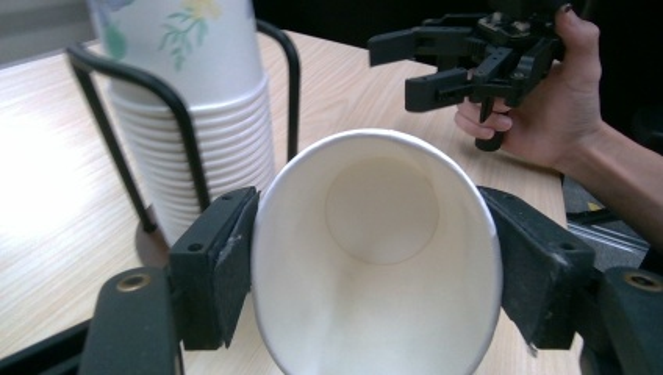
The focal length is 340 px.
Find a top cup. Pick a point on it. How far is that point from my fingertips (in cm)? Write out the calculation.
Where the fingertips would meet: at (360, 210), depth ≈ 11.4 cm
Top cup: at (186, 39), depth ≈ 12.6 cm
Ahead = object depth - fingertip depth = 12.6 - 11.4 = 1.2 cm
Right of the fingertips ≈ -6.4 cm
Down from the fingertips ≈ -6.3 cm
Total distance = √(ahead² + right² + down²) = √(1.2² + (-6.4)² + (-6.3)²) = 9.1 cm
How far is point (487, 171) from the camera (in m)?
0.325
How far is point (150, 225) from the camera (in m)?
0.214
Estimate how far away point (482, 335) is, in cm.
7.8
